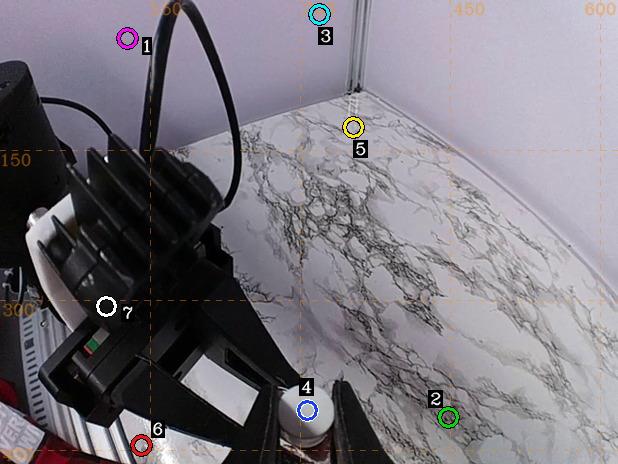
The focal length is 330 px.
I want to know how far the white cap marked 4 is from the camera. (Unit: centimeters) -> About 7.8 cm
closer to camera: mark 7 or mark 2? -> Mark 7
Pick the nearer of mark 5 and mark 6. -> Mark 6
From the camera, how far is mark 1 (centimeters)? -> About 47.6 cm
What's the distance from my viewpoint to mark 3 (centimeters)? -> About 65.6 cm
